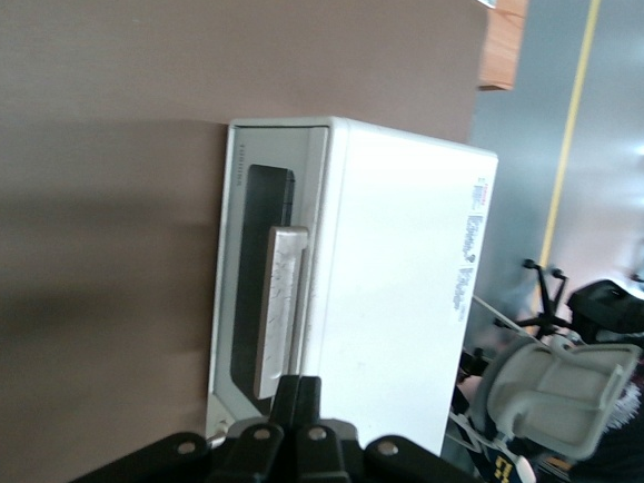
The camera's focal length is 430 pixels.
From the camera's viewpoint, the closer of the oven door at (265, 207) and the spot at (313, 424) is the spot at (313, 424).
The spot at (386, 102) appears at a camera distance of 583 mm.
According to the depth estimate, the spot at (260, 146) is 388 mm from the camera.
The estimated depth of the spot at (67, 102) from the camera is 376 mm.
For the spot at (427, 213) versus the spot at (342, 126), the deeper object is the spot at (427, 213).
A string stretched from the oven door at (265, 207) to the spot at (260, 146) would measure 57 mm.
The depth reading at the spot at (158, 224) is 442 mm.
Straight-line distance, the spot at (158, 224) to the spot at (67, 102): 134 mm.
